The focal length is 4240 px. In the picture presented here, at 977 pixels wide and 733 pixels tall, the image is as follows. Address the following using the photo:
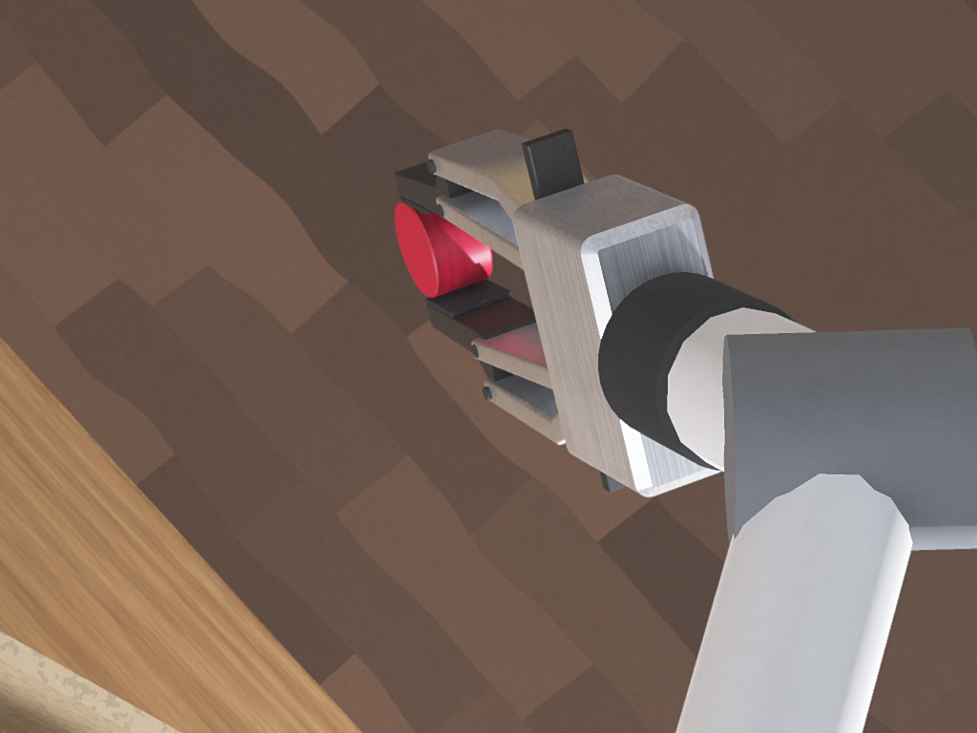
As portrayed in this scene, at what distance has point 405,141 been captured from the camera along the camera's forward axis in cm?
261.7

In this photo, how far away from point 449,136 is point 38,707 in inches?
43.99

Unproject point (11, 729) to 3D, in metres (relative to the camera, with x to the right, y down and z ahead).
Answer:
(-0.187, 0.142, 1.660)

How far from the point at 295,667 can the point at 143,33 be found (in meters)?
1.015

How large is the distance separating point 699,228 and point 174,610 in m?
0.505

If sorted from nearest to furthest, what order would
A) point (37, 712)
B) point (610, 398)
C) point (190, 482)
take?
point (610, 398), point (37, 712), point (190, 482)

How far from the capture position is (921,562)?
2543 millimetres

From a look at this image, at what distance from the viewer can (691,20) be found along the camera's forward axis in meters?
2.636

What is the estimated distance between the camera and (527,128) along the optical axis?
261.9 centimetres

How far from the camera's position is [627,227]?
1.237 meters

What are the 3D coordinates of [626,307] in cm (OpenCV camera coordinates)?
(4.0, -1.7, 123.0)

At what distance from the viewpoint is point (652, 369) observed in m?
1.201

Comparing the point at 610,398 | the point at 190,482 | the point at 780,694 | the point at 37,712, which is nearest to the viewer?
the point at 780,694

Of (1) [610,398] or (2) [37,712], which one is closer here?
(1) [610,398]

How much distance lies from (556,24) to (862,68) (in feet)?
0.628

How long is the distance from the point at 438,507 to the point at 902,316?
0.306 m

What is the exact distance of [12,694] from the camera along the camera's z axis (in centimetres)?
154.7

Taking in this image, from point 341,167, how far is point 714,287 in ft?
4.619

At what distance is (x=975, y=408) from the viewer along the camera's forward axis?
1.112 meters

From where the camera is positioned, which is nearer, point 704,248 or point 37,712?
point 704,248

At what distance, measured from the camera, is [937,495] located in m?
1.114

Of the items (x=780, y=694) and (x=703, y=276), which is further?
(x=703, y=276)

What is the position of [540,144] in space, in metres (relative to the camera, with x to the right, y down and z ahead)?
(0.016, -0.067, 1.286)
